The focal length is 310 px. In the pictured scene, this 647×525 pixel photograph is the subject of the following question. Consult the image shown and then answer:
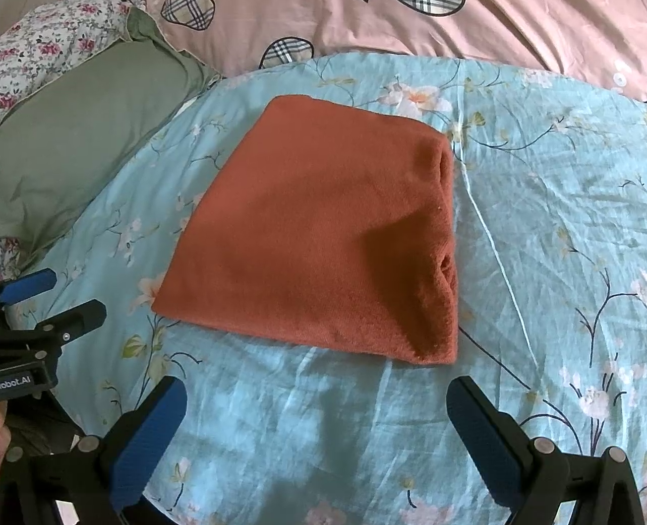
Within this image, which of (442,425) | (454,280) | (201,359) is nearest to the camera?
(442,425)

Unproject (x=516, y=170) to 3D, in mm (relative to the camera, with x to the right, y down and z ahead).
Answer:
(206, -103, 276)

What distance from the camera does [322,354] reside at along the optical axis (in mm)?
199

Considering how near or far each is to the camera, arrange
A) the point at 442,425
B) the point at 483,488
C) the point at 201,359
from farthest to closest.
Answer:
the point at 201,359, the point at 442,425, the point at 483,488

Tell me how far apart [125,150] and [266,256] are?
0.496 meters

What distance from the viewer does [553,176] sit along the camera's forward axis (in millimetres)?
253

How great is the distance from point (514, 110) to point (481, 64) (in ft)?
0.456

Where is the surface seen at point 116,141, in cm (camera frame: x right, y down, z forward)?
(-39.7, -24.5, 47.2)

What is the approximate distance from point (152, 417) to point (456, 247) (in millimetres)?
229

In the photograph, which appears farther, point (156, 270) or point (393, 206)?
point (156, 270)

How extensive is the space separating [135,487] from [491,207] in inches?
11.86

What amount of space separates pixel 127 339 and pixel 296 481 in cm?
19.6

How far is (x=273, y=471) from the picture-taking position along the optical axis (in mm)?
154

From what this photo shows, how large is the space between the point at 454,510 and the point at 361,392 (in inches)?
3.56

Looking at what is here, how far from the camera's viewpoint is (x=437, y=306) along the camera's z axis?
6.43 inches

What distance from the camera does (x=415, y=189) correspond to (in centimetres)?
22.4

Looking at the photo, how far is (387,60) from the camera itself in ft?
1.462

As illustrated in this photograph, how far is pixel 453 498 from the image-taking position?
11.2 cm

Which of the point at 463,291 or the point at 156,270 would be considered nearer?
the point at 463,291

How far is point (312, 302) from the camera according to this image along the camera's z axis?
19.2cm

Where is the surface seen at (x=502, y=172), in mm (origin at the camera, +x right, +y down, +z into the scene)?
(188, -99, 280)

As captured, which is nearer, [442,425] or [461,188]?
[442,425]

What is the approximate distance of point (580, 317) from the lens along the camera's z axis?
0.152m
